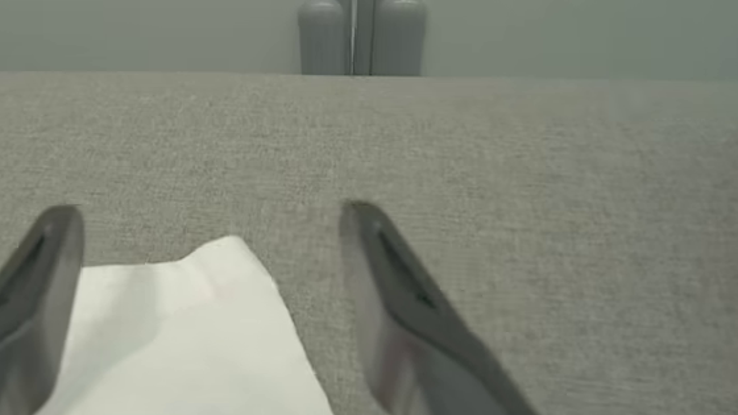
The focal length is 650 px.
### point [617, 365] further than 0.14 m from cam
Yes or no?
Yes

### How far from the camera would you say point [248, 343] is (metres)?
0.190 m

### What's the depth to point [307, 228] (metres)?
0.227 m

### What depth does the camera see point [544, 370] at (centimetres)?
19.8 cm

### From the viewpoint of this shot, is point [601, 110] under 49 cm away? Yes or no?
Yes

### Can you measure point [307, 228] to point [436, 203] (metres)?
0.046 m

